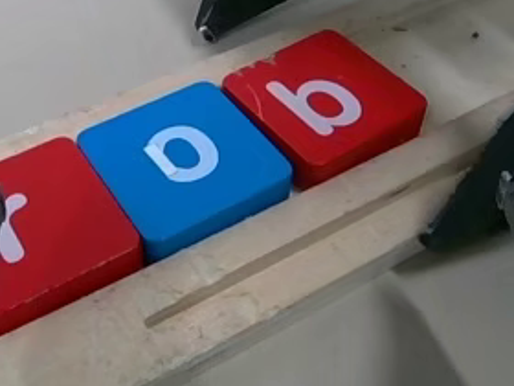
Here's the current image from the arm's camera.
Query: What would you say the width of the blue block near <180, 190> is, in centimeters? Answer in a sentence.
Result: The breadth of the blue block near <180, 190> is about 3.1 centimeters.
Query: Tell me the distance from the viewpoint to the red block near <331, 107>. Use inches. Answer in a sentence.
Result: From the viewpoint of this photo, the red block near <331, 107> is 5.9 inches away.
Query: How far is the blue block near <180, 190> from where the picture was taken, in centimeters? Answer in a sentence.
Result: Along the camera's viewing axis, the blue block near <180, 190> is 13.6 centimeters out.
